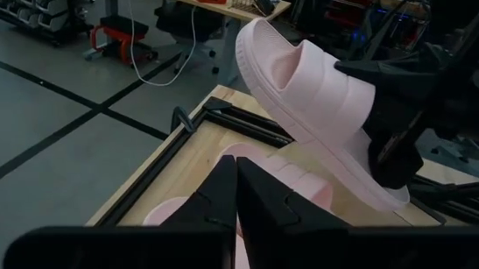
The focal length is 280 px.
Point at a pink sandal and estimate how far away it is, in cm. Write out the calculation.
Position in the image: (317, 100)
Edge pixels: (299, 143), (357, 79)
Apparent size = √((357 - 299)² + (143 - 79)²) = 86 px
Actual size ≈ 7.4 cm
Depth = focal length · actual size / apparent size = 280 · 7.4 / 86 = 24.1 cm
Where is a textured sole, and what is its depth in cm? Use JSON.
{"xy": [385, 199], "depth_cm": 27.6}
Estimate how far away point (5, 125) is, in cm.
179.6
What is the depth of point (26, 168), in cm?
156.3
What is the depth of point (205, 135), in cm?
64.6
